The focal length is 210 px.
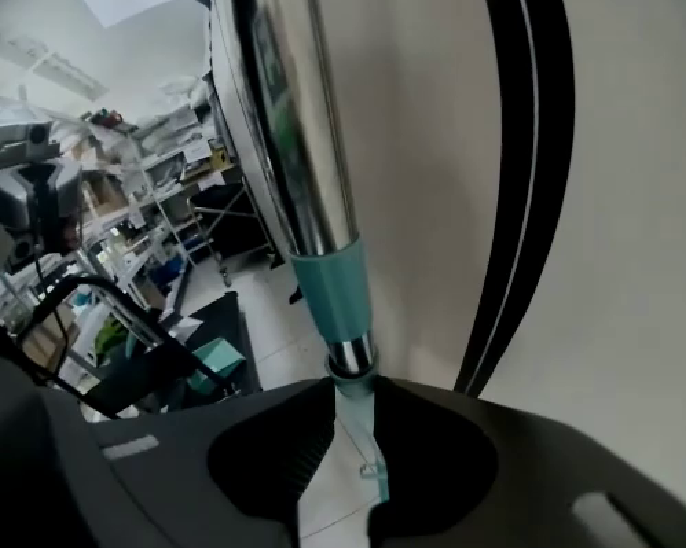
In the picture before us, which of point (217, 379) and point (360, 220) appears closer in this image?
point (360, 220)

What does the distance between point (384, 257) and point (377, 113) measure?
15.9 centimetres

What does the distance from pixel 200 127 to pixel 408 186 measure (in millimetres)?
2884

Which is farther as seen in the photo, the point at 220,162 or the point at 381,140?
the point at 220,162

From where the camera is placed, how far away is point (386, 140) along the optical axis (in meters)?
0.155

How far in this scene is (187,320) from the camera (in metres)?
1.181

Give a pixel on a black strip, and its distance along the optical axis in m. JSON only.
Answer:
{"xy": [523, 138], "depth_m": 0.068}

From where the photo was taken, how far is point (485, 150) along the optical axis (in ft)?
0.293

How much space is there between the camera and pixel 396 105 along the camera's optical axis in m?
0.126

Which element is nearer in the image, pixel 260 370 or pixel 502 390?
pixel 502 390

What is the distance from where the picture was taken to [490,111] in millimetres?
76

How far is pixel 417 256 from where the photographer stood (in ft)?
0.636

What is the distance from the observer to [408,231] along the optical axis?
188 mm

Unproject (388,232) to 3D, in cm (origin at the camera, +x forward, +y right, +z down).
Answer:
(22.2, 5.0, -4.6)

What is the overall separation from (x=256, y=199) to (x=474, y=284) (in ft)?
5.419

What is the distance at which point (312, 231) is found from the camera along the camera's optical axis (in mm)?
61

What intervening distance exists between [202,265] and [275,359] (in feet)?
6.400

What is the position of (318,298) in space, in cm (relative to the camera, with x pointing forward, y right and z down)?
(7.6, -0.9, 0.9)
